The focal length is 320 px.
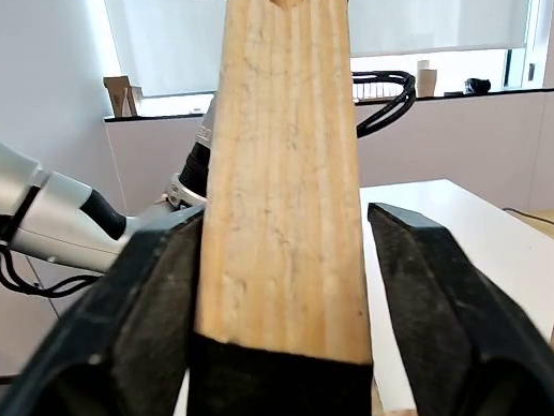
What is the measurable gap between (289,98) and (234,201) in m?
0.04

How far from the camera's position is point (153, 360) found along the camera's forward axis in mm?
63

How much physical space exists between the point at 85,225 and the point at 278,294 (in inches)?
11.22

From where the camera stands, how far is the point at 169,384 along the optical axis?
68mm

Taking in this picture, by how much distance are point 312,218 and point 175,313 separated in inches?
1.54

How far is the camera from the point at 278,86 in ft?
0.32

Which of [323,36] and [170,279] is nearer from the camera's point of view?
[170,279]

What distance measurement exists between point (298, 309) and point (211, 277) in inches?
0.87

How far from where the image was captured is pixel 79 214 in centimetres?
30.1

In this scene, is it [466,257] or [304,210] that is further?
[304,210]

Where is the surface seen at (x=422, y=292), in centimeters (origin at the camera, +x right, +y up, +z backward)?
(2.9, -1.6, -6.3)

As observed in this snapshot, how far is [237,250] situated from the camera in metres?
0.08

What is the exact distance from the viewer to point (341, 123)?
0.09 meters

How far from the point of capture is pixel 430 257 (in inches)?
2.48

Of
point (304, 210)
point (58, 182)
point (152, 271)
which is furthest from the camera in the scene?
point (58, 182)

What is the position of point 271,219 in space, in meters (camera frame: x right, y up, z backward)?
(-0.001, -0.003, -0.083)

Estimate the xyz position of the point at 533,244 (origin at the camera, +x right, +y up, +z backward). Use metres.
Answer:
(0.486, -0.070, -0.605)

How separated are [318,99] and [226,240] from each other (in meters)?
0.05

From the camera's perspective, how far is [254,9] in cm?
10.6

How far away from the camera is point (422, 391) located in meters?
0.06

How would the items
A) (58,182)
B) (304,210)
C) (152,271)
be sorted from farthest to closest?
(58,182) > (304,210) > (152,271)

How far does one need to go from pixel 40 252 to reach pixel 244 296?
0.30m

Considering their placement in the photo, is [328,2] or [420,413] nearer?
[420,413]
